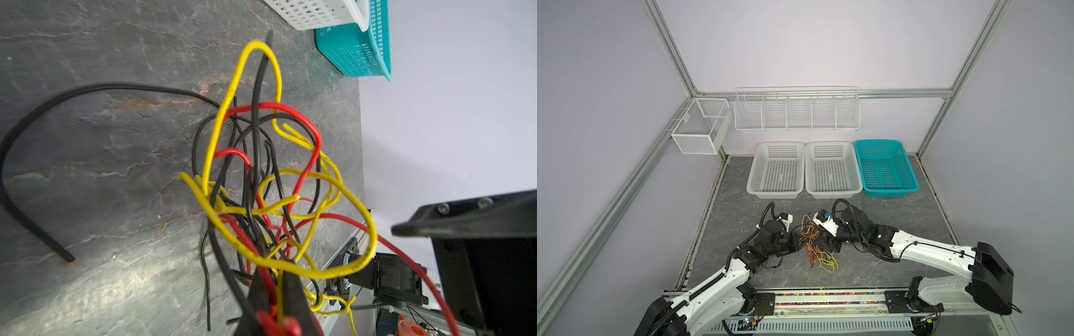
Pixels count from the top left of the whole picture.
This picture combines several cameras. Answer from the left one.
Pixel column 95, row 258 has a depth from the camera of five inches.
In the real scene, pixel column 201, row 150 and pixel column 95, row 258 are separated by four inches, point to point.
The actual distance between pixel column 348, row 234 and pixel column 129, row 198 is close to twenty inches.
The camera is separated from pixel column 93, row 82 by five inches.
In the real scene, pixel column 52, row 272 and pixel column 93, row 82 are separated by four inches, point to point.
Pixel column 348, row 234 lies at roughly twenty inches from the camera.
